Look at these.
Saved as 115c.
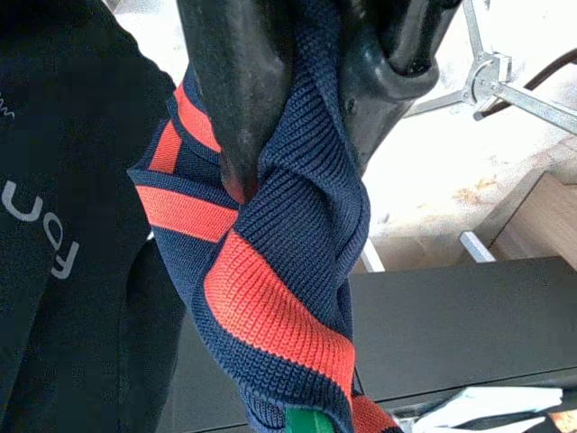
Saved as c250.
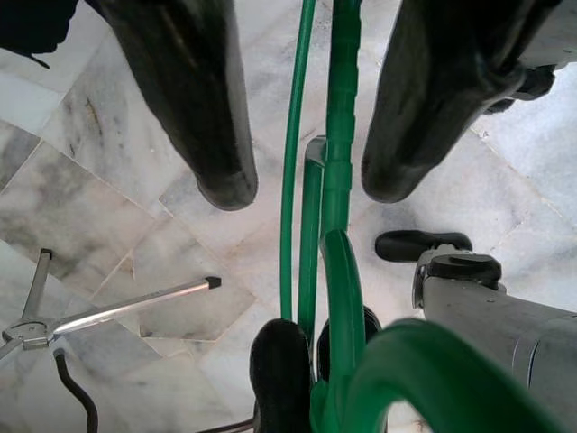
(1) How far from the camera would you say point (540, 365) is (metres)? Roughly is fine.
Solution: 0.22
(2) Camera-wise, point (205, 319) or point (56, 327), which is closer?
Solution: point (56, 327)
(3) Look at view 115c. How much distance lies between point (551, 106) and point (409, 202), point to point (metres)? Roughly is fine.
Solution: 0.65
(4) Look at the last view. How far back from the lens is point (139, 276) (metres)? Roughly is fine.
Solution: 0.87
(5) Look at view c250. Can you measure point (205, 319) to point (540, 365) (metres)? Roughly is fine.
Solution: 0.76
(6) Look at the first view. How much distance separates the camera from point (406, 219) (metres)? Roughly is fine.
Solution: 1.17
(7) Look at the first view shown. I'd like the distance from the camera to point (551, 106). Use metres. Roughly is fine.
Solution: 0.47
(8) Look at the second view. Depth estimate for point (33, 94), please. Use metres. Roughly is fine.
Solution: 0.80
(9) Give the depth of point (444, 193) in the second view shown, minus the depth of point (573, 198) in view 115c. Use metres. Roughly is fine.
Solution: -0.37
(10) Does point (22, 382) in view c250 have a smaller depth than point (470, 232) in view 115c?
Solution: yes
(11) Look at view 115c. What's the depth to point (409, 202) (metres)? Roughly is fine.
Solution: 1.11
